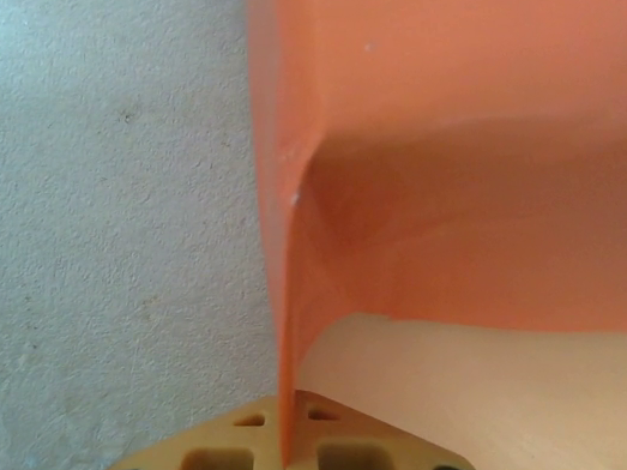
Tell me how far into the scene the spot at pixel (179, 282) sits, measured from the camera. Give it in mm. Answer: 106 millimetres, roughly.
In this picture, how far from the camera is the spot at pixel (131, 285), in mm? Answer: 104 millimetres or so.
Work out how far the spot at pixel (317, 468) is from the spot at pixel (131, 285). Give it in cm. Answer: Straight line: 6.2 centimetres.
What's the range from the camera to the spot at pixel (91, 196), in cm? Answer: Roughly 10.7 centimetres.
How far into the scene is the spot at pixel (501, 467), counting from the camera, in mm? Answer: 107 millimetres from the camera.
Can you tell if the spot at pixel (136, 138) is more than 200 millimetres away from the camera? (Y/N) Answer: N.
